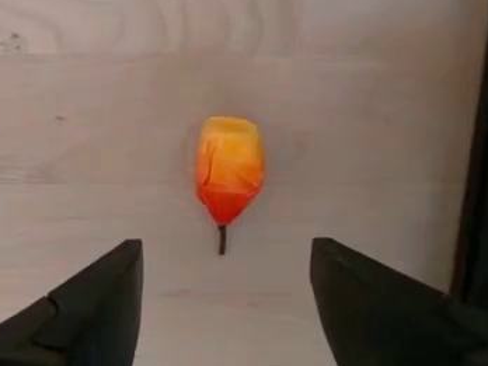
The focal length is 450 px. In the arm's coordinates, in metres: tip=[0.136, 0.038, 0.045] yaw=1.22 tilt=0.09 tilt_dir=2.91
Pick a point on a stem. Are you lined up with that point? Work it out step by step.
Stem: at (222, 241)
Where the gripper would land: (215, 202)
Error right in the picture ≈ 0.003 m
Error up in the picture ≈ -0.021 m
Picture right, in the arm's axes = (cos(yaw), sin(yaw)) = (cos(1.22), sin(1.22)) = (0.344, 0.939)
Picture up, in the arm's axes = (-sin(yaw), cos(yaw)) = (-0.939, 0.344)
Move = error right × picture right + error up × picture up = 0.003 × (0.344, 0.939) + (-0.021) × (-0.939, 0.344) = (0.021, -0.004) m
New position = tip + move = (0.136, 0.038) + (0.021, -0.004) = (0.157, 0.034) m
Distance to move = √(0.021² + (-0.004)²) = 0.021 m
Lined up (within 0.02 m)? 0.021 ≥ 0.02, so no
